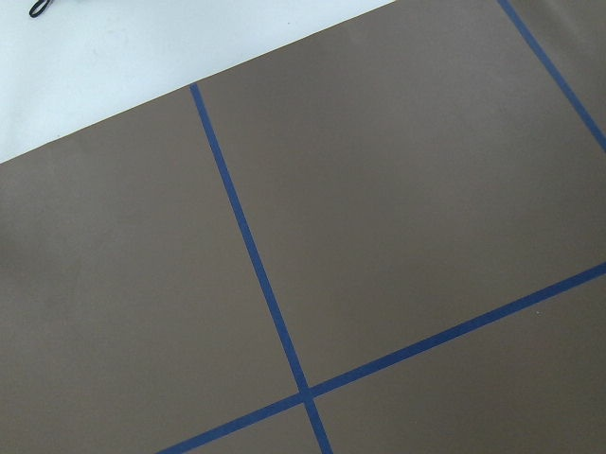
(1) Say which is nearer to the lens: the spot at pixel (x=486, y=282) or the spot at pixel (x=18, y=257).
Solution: The spot at pixel (x=486, y=282) is nearer.
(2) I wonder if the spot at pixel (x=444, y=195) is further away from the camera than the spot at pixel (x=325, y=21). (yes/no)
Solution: no
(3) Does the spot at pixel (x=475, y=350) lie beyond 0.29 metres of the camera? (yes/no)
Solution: yes
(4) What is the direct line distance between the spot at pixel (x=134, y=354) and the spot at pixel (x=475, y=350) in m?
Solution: It's about 0.355 metres.
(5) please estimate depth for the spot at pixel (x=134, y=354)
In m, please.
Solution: It's about 0.474 metres away.
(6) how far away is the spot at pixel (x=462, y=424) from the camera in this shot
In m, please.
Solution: I'd estimate 0.420 metres.
